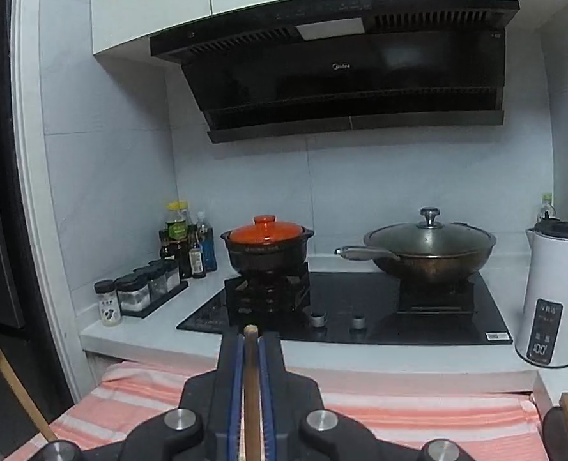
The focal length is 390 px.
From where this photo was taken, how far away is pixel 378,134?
114.7cm
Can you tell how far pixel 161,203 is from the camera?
126.7cm
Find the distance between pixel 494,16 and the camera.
69.7cm
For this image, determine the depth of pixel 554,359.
55.6cm
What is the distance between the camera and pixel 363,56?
93.2cm
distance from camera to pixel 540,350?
57.5cm
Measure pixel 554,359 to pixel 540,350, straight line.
3.5cm
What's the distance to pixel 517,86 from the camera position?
98.2cm
